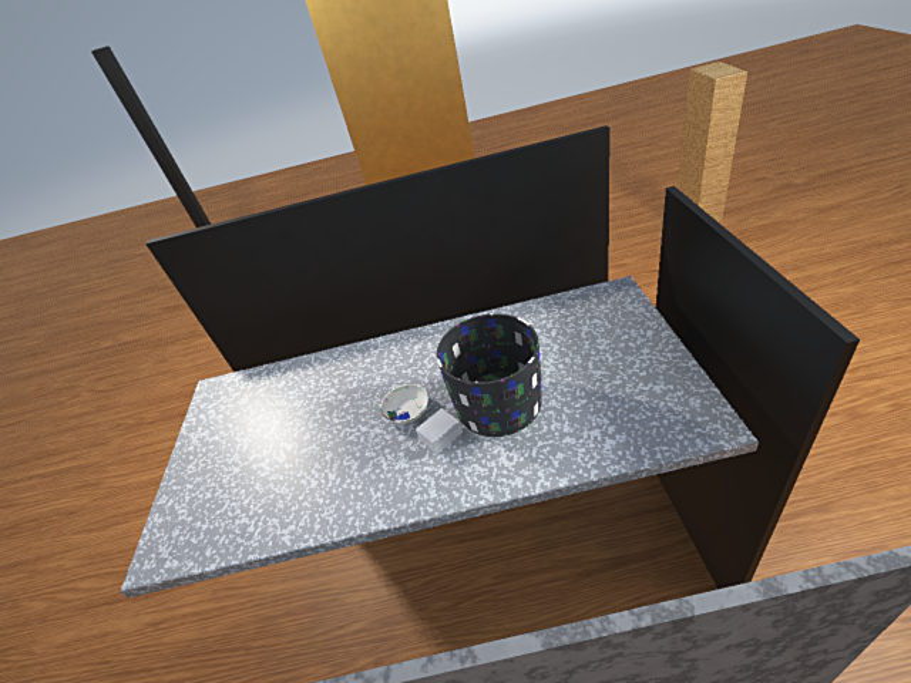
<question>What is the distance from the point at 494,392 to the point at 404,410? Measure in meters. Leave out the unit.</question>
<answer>0.277</answer>
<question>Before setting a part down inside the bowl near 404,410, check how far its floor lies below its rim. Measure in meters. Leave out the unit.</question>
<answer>0.025</answer>
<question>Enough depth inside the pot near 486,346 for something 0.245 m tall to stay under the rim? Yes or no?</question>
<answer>No.</answer>
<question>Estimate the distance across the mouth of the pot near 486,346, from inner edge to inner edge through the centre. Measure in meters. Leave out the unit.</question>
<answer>0.192</answer>
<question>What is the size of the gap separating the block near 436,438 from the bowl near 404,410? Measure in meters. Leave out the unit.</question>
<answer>0.032</answer>
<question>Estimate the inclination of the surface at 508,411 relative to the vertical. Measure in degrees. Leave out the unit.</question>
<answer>3</answer>
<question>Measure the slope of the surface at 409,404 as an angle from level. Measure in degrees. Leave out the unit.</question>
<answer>2</answer>
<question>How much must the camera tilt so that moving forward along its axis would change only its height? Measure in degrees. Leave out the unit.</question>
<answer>50</answer>
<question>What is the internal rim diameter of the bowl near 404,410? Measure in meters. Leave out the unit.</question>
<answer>0.103</answer>
